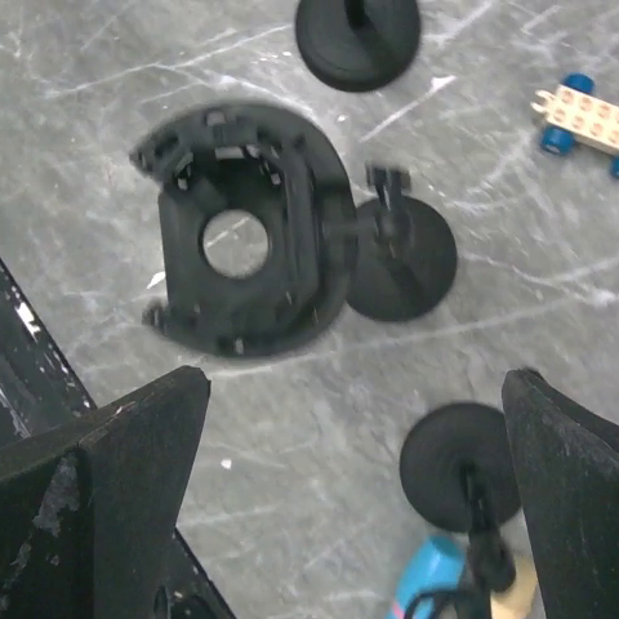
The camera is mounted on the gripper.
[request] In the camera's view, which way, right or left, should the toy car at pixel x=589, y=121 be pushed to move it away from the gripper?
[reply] right
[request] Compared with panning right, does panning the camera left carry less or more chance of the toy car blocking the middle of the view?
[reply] less
